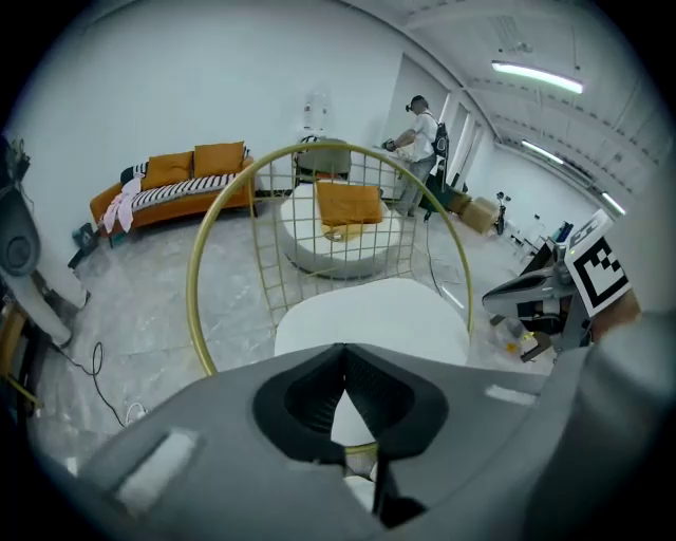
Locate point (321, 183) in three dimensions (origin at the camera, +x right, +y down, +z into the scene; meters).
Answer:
(-0.155, -0.668, 1.174)

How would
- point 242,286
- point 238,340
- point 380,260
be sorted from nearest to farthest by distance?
1. point 238,340
2. point 242,286
3. point 380,260

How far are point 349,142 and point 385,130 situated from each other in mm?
650

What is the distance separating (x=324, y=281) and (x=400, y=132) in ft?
8.851

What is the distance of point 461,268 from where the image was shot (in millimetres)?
1448

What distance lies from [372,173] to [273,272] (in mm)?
2007

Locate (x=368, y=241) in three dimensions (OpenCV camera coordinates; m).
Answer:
(0.180, -0.175, 1.048)

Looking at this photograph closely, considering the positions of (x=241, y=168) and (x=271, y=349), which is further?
(x=241, y=168)

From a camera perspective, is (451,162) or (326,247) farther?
(451,162)

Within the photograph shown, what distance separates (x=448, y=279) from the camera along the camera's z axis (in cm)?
127.1

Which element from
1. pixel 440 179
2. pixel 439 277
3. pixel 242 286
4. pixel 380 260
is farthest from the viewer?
pixel 440 179

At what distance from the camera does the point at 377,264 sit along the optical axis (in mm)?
1068

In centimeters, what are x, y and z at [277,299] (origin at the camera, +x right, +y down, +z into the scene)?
(-36.0, 18.1, 85.5)

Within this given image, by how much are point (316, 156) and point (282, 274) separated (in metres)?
0.926

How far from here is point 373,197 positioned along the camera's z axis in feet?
4.081

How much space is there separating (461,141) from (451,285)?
4.051 meters

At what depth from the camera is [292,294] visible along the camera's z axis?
36.26 inches

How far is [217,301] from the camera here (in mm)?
746

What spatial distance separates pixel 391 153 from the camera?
180.2cm

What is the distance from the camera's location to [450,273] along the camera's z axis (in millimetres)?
1348

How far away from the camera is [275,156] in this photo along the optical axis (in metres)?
0.206

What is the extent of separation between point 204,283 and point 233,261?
0.250m

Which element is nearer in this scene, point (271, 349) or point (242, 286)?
point (271, 349)
